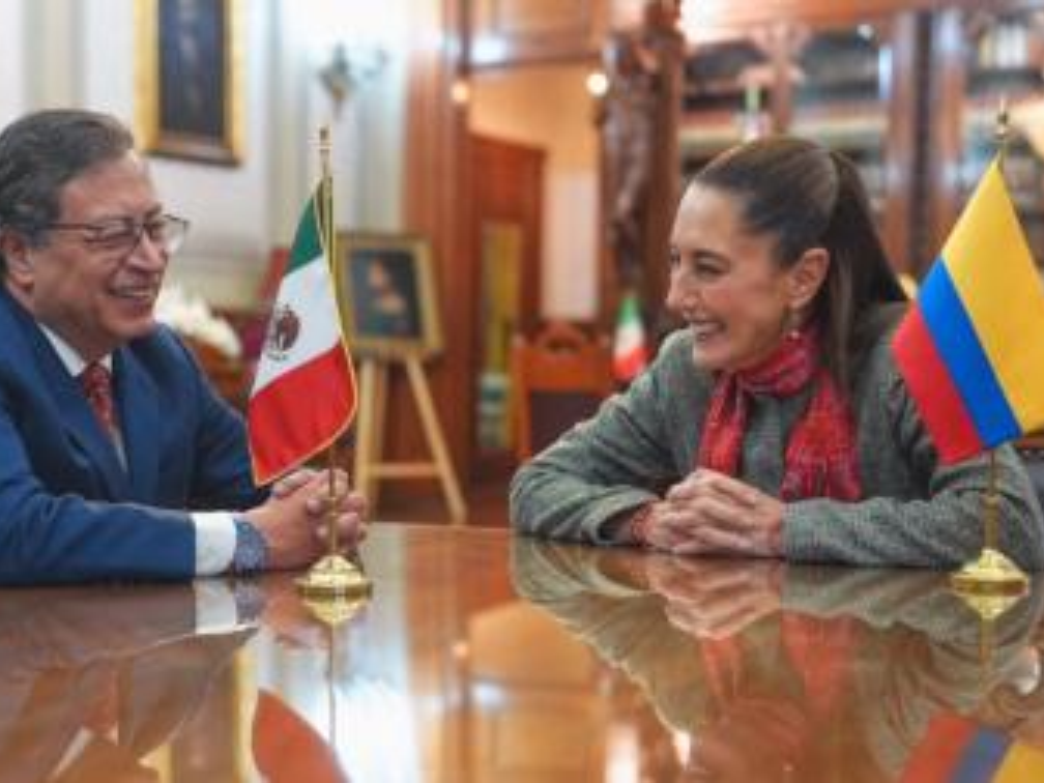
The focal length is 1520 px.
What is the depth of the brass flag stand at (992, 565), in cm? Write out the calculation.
Endpoints: (989, 452), (1023, 595)
Actual size ≈ 14.5 cm
Size in pixels = sqrt((1023 - 989)^2 + (595 - 452)^2) = 147 px
Distance from the camera = focal length * actual size / size in pixels = 1520 * 14.5 / 147 = 149.9 cm
